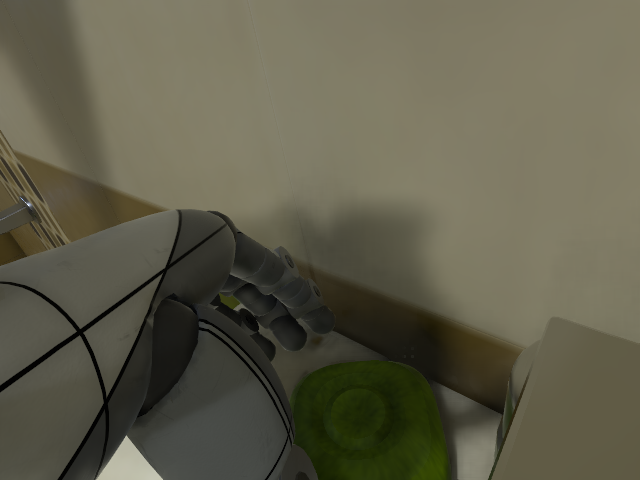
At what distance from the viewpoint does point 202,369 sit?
8.0cm

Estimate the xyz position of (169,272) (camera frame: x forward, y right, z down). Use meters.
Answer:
(0.090, -0.033, 0.007)

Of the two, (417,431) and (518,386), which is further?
(417,431)

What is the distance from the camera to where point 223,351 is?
84 millimetres

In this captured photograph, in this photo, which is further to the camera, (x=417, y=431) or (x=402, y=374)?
(x=402, y=374)

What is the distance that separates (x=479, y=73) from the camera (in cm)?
12.5

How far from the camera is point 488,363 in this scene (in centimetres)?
19.2

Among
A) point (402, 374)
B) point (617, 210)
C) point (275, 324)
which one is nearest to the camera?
point (617, 210)

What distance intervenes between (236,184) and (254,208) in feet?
0.060

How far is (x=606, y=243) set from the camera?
5.03 inches

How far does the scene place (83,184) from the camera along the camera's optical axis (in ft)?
1.530

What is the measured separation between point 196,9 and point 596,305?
0.209 m

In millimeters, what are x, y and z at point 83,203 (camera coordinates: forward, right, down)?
(511, -298, -46)

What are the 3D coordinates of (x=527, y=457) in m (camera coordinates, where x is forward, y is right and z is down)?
(0.064, 0.033, 0.034)

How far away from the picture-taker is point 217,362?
0.082 m

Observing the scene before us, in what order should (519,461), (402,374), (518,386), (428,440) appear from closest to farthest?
(519,461) < (518,386) < (428,440) < (402,374)

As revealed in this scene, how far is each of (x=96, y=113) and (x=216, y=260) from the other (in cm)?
29.1

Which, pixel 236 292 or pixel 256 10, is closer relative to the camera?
pixel 256 10

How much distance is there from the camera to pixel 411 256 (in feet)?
0.612

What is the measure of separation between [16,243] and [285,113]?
1.457 meters

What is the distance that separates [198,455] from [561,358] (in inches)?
2.95

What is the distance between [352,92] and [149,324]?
120mm

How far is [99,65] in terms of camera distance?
0.932ft
